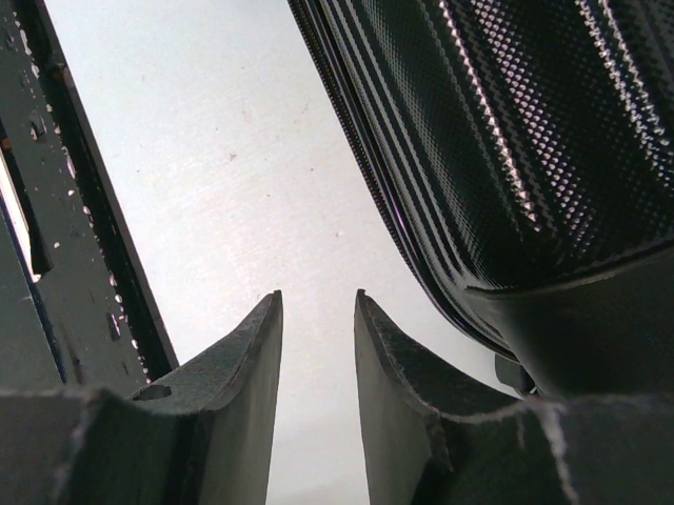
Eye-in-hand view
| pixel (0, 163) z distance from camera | 32 centimetres |
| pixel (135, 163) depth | 31 centimetres |
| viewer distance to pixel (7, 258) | 31 centimetres |
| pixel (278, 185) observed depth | 30 centimetres |
